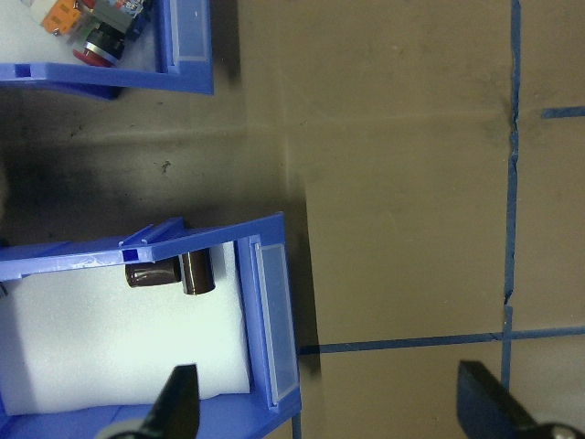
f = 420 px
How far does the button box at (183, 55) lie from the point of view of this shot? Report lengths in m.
~0.351m
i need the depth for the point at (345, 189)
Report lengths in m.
~0.436m
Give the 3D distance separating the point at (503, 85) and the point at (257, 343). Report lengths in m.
~0.351m
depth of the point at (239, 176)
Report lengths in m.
~0.431m
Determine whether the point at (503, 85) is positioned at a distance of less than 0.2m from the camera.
no
